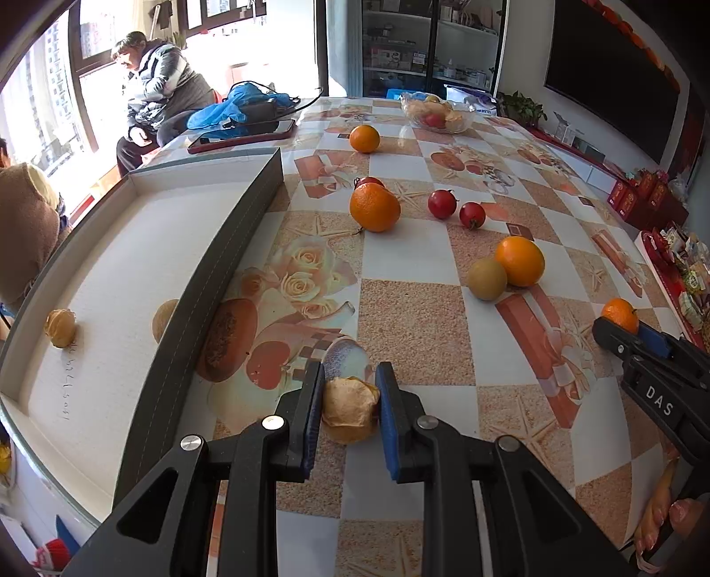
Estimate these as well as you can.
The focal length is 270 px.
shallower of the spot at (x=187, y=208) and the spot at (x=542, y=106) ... The spot at (x=187, y=208)
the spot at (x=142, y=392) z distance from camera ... 0.081 meters
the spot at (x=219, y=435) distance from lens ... 0.106 meters
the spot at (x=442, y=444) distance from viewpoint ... 0.065 meters
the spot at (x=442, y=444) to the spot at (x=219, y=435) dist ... 0.098 meters
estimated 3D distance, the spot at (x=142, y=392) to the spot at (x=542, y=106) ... 2.548 meters
